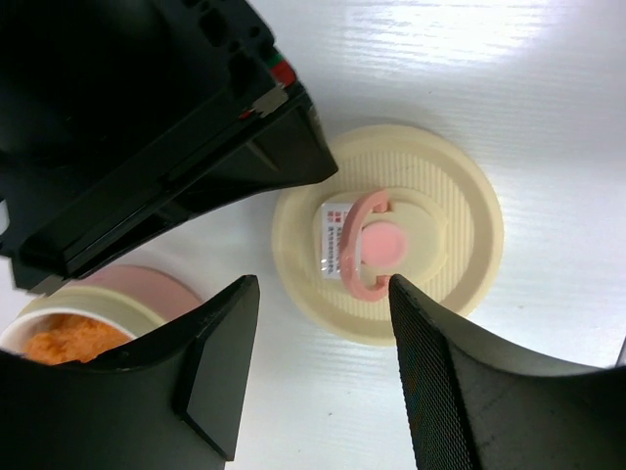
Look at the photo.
distance left right from fingers to the orange food at (74, 338)?
Answer:
12.9 cm to the left
Is the fingertip distance to the pink round lunch box tier at (155, 289) shorter than 8 cm?
Answer:
no
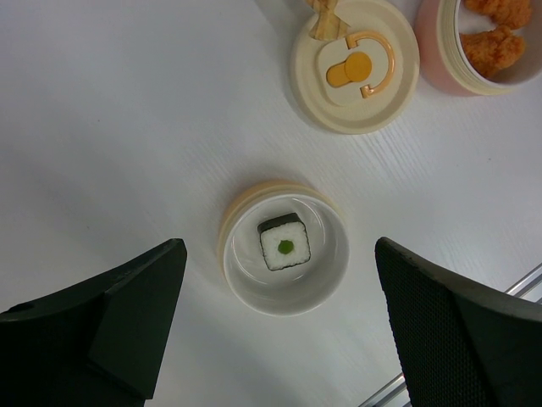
distance left right from fingers to the orange food at (492, 51)?
Answer:
18.0 cm to the right
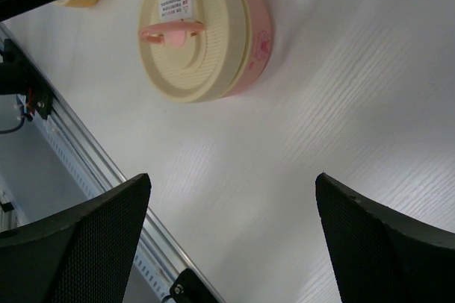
distance left right from fingers to the thin handle at (151, 33)?
Answer:
7.1 cm to the left
